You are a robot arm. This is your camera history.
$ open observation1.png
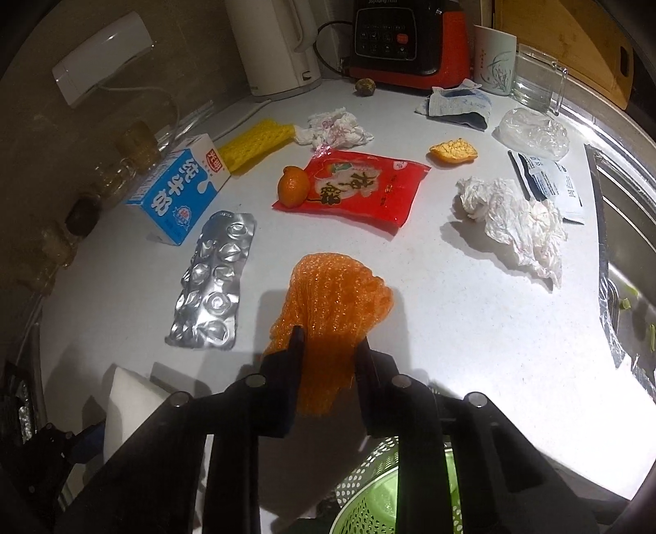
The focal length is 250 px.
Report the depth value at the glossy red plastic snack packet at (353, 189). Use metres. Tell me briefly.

Looks like 0.199m.

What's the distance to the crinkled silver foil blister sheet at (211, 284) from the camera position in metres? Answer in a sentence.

I'd say 0.171m.

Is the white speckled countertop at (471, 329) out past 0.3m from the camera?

no

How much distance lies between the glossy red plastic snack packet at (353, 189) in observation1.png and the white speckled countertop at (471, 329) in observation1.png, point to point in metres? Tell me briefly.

~0.138m

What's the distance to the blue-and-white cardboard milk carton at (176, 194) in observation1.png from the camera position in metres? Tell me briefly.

About 0.204m from the camera.

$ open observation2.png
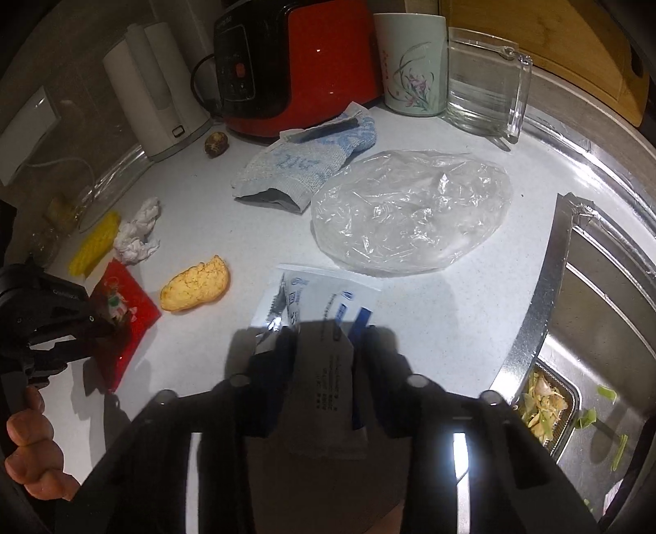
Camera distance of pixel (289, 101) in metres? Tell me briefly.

Roughly 0.222m.

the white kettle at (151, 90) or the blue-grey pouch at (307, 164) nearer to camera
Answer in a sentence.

The nearer one is the blue-grey pouch.

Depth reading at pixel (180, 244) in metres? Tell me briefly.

0.204m or so.

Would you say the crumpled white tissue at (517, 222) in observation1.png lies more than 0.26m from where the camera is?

no

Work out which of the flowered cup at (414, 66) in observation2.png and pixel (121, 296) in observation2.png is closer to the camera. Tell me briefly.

Pixel (121, 296) in observation2.png, by the look of it.

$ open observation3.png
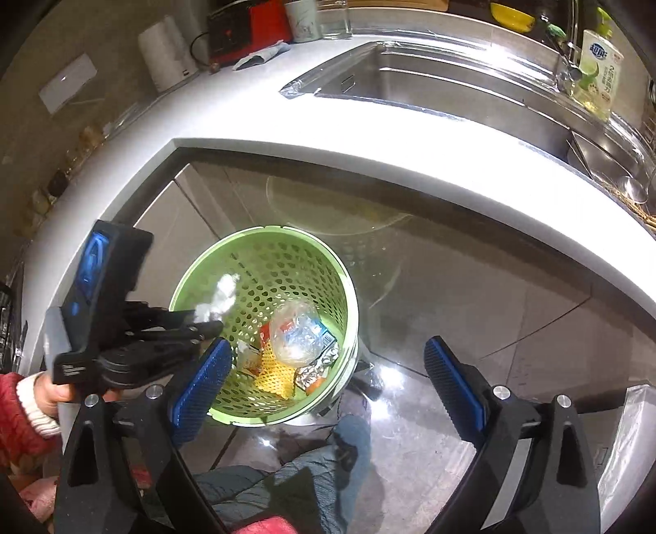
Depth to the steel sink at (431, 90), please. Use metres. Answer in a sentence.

It's about 0.447m away.

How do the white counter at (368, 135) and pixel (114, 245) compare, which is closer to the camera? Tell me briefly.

Pixel (114, 245), I think.

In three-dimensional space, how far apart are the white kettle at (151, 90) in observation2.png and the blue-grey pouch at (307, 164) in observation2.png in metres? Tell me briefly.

Roughly 0.284m.

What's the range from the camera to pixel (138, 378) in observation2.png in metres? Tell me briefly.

Estimated at 0.137m.

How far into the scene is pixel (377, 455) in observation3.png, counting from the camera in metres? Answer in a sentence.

It's about 0.713m away.

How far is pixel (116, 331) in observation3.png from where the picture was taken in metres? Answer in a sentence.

It's roughly 0.114m from the lens.

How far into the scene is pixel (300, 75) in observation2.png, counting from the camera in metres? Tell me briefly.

Estimated at 0.205m.

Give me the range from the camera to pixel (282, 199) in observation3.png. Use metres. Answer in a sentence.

It's about 0.298m away.

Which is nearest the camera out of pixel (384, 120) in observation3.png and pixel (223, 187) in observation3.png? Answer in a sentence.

It's pixel (384, 120) in observation3.png.

